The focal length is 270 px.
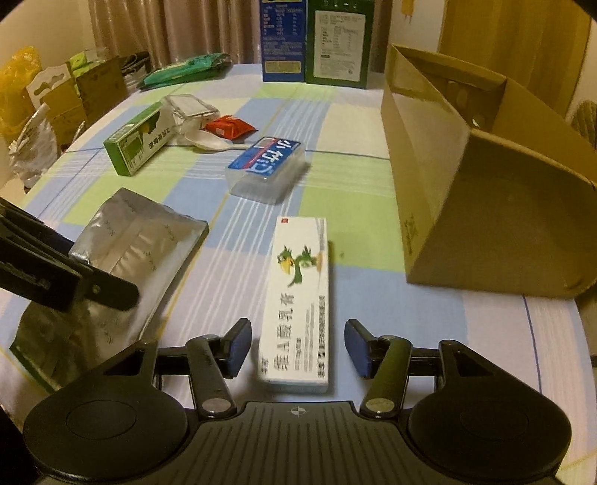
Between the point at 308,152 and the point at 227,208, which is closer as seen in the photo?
the point at 227,208

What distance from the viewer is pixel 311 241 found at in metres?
0.199

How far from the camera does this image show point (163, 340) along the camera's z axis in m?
0.179

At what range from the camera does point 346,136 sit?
35.7 cm

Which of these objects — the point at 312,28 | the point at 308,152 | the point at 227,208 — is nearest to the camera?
the point at 227,208

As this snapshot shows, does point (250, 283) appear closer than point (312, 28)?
Yes

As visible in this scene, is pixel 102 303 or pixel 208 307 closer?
pixel 102 303

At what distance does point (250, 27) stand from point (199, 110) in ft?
4.108

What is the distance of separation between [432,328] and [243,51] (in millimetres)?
1589

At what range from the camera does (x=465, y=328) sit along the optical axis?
183mm

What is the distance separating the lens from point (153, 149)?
33.7cm

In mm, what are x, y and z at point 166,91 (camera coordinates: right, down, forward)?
(-307, -391, 517)

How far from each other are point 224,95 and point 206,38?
1.184 m

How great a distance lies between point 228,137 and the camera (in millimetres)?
344

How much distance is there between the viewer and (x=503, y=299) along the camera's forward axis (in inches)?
7.71

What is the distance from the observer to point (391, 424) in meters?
0.051

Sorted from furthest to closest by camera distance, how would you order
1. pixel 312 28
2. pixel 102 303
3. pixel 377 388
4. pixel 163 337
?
1. pixel 312 28
2. pixel 163 337
3. pixel 102 303
4. pixel 377 388

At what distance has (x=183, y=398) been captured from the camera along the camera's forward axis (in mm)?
142

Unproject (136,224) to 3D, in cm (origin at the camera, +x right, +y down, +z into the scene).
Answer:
(-11.8, -2.5, 18.0)

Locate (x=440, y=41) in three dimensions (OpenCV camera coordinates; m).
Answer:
(0.363, -0.551, 0.479)

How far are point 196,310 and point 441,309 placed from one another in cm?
18.6

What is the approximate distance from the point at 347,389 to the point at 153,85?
2.464 feet

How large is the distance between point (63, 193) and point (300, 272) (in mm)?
384
